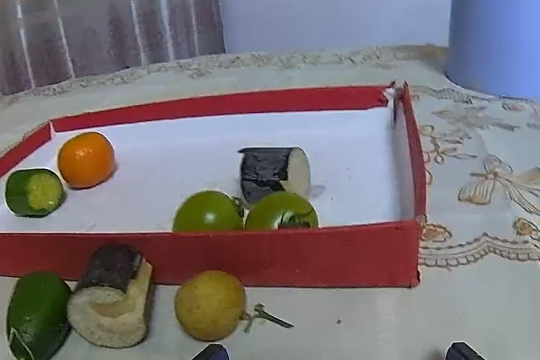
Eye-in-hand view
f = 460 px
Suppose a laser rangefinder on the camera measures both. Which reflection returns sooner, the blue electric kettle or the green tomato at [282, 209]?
The green tomato
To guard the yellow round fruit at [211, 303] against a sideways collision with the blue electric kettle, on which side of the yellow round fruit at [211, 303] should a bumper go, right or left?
Right
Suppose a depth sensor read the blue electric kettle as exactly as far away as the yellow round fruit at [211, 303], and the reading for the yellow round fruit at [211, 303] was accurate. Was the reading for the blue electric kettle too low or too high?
Too low
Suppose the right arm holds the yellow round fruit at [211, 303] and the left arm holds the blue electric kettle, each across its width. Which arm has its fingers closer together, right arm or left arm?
Right arm
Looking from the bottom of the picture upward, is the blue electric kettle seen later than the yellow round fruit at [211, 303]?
Yes
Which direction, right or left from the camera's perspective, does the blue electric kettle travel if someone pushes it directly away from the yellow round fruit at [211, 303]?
Right
